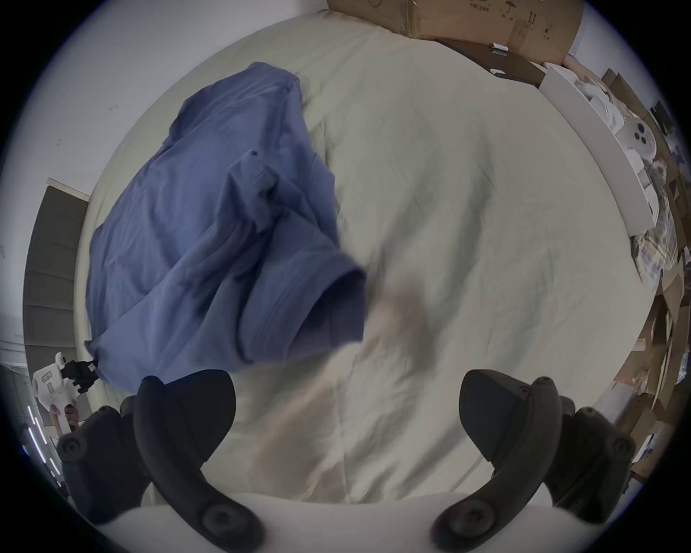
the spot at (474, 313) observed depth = 11.8 centimeters
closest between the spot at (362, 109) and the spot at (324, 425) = the spot at (324, 425)
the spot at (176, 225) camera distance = 16.8 centimeters
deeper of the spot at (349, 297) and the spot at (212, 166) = the spot at (212, 166)
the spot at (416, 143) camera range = 14.0 centimeters
